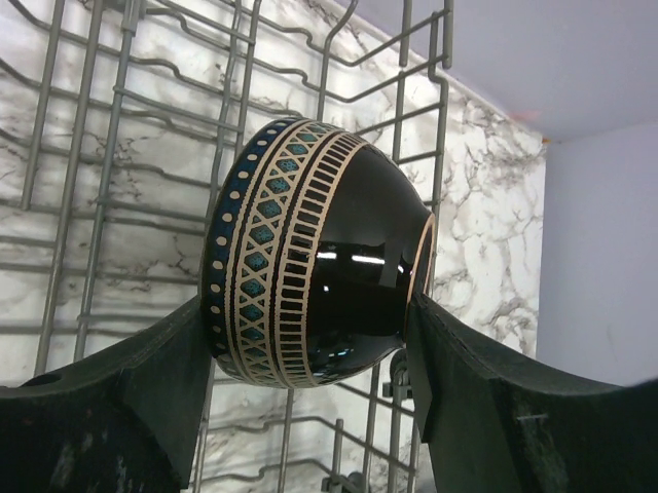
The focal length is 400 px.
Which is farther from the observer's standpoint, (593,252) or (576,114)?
(593,252)

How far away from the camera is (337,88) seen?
310mm

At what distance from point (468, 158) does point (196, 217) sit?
0.30 m

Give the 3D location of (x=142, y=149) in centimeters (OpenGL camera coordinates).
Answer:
(-10.5, 5.6, -22.2)

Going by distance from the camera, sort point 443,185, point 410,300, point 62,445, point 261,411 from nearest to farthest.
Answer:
point 62,445
point 410,300
point 261,411
point 443,185

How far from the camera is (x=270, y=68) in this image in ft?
0.88

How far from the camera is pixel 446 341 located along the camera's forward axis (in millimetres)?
105

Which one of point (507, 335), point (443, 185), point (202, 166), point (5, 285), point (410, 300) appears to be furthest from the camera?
point (507, 335)

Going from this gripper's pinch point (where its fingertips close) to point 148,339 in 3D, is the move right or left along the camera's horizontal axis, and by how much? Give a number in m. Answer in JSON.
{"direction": "left", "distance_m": 0.040}

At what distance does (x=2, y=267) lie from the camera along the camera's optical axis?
0.18 metres

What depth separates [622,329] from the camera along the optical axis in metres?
0.48

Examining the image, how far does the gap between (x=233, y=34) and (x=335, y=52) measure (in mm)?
91

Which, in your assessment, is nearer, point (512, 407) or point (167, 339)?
point (512, 407)

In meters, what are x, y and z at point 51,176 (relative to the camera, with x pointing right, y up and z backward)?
(-0.137, 0.036, -0.195)

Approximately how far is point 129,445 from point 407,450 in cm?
33.4

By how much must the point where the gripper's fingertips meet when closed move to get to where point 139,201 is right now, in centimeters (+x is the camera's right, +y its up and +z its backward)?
(-10.1, 4.6, -7.2)

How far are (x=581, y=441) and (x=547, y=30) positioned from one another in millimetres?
386

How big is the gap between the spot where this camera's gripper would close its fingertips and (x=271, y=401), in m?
0.15

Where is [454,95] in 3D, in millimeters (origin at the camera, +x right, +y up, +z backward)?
(126, 159, -411)

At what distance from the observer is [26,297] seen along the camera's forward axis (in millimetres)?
188

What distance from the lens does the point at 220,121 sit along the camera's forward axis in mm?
243

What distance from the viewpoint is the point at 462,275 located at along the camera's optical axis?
41.9 centimetres

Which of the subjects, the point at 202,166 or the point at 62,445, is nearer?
the point at 62,445

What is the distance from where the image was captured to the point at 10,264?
0.18 metres

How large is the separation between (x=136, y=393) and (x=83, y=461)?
0.02 meters

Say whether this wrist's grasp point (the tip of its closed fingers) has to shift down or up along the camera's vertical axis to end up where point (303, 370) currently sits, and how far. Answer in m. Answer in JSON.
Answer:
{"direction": "down", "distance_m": 0.019}

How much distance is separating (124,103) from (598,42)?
38.2 centimetres
